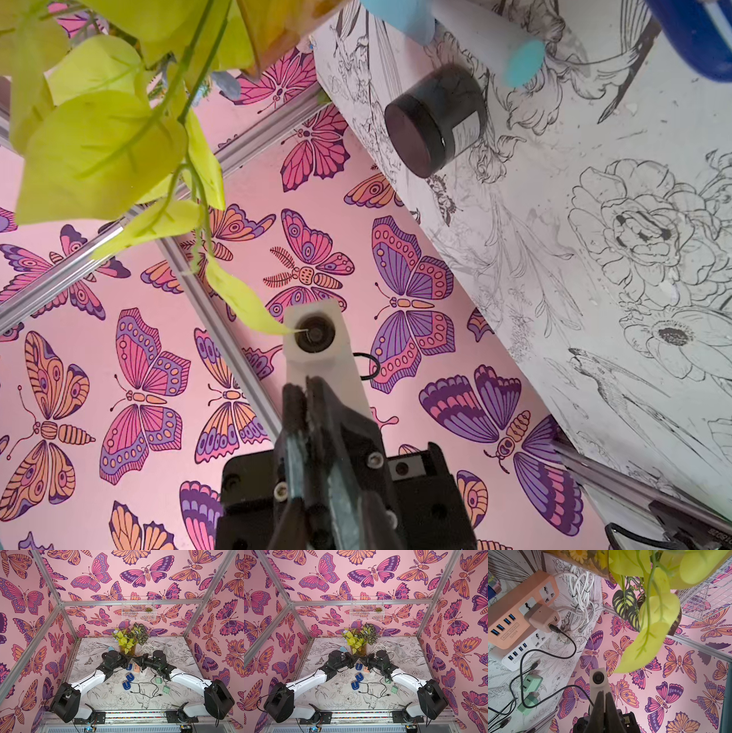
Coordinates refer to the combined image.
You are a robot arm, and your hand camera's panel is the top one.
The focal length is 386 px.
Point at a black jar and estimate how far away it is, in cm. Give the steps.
Position in the image: (438, 120)
Edges: (412, 86), (455, 142)
Size in the image = √((455 - 412)² + (142 - 86)²) = 71 px
Actual size ≈ 5.6 cm
Distance = focal length · actual size / size in the image = 386 · 5.6 / 71 = 30.4 cm
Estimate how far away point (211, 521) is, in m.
0.70
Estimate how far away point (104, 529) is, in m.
0.71
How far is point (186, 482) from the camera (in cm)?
71.0
